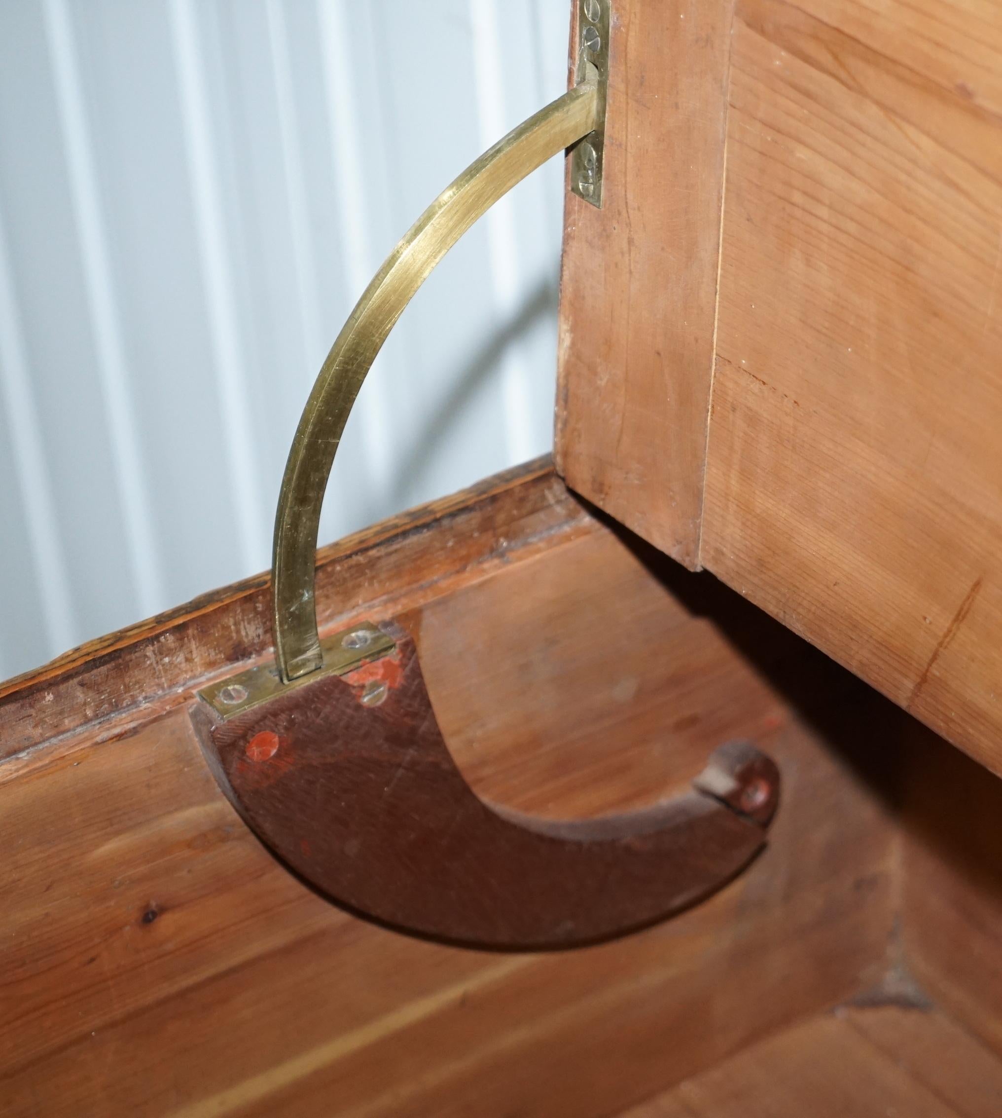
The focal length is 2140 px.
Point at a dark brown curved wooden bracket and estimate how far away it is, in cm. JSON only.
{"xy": [453, 844], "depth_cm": 65.1}
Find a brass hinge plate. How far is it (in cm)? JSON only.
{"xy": [270, 680], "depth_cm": 60.5}
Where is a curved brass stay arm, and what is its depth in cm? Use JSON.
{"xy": [370, 343], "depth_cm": 55.0}
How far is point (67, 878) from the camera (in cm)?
60.5
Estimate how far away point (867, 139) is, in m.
0.500
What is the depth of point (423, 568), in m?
0.638
